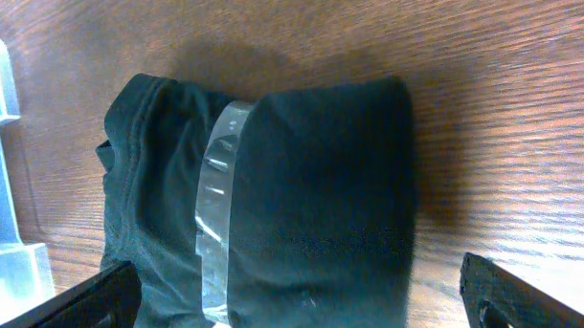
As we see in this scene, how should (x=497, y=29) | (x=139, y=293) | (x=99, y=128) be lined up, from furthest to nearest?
1. (x=99, y=128)
2. (x=497, y=29)
3. (x=139, y=293)

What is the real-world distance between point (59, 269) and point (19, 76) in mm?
156

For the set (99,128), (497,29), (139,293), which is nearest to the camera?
(139,293)

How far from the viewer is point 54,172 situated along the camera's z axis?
232 millimetres

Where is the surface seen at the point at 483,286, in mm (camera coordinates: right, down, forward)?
(48, 31, 78)

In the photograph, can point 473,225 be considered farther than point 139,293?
Yes

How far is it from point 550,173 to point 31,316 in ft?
0.49

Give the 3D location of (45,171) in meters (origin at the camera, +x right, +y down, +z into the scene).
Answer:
(-0.192, 0.006, 0.237)

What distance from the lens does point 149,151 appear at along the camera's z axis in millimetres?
134

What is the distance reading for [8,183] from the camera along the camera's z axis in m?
0.25

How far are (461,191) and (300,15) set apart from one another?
10.0 cm

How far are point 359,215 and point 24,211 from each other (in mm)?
292

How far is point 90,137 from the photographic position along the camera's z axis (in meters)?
0.21

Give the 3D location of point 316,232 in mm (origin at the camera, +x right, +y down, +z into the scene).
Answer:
(8, 24, 108)

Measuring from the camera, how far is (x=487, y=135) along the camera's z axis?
11.3 cm

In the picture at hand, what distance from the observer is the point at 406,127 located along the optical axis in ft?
0.39

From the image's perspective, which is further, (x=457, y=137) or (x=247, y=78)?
(x=247, y=78)

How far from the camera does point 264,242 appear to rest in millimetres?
113

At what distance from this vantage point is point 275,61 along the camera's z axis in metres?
0.15

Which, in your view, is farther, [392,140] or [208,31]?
[208,31]

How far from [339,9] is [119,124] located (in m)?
0.11

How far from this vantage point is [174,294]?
137mm

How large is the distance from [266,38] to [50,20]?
18.0 cm
